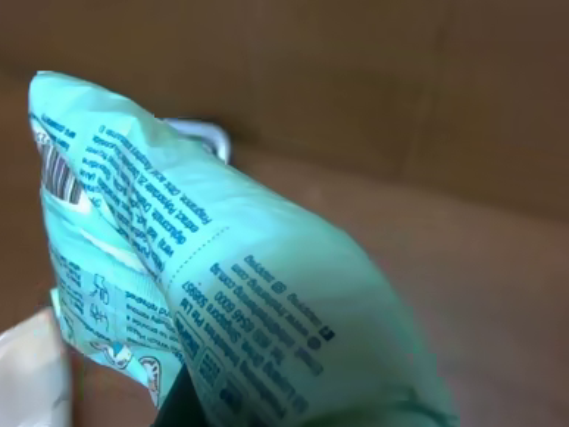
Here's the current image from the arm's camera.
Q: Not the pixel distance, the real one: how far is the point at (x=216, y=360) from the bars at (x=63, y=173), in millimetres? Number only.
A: 64
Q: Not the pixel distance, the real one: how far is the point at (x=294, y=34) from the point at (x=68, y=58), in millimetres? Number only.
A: 300
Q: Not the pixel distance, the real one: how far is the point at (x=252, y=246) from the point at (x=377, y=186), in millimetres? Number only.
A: 418
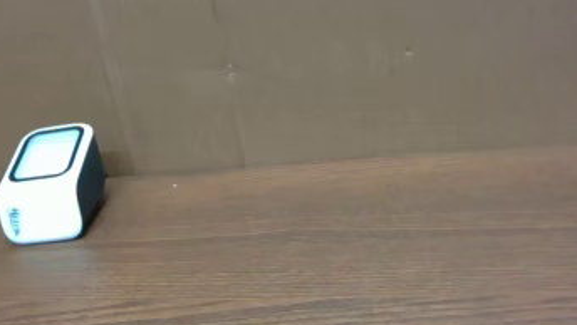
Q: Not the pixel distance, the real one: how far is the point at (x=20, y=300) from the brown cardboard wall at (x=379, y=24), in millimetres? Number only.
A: 438
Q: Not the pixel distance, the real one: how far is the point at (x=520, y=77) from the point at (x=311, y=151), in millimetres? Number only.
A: 231
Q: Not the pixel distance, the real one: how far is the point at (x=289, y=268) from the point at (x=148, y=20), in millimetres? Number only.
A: 332
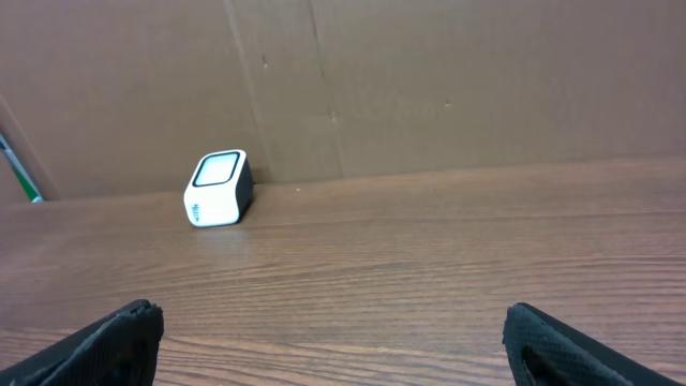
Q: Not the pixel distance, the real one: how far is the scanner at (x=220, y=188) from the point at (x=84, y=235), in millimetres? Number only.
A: 305
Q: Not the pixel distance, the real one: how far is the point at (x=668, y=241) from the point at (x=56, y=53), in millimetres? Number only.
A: 1019
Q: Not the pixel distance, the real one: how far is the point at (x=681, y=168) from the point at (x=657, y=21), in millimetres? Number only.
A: 202
